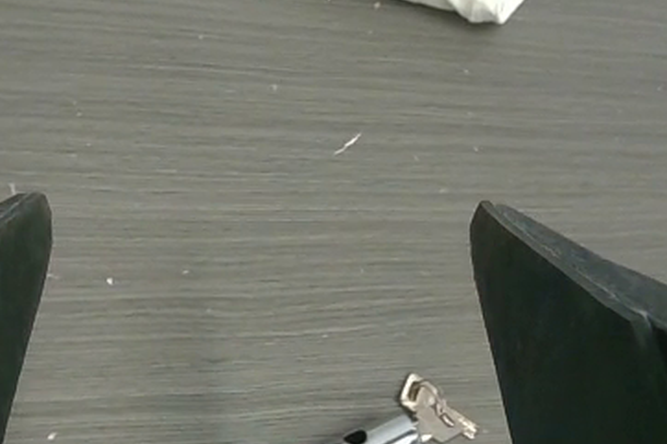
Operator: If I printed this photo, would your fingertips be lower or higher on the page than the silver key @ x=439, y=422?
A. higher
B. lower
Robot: A.
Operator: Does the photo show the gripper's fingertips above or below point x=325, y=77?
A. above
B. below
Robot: B.
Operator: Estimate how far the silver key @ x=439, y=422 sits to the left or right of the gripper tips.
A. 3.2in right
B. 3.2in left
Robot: A.
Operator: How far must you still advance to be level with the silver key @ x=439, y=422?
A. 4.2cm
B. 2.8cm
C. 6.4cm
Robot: B.
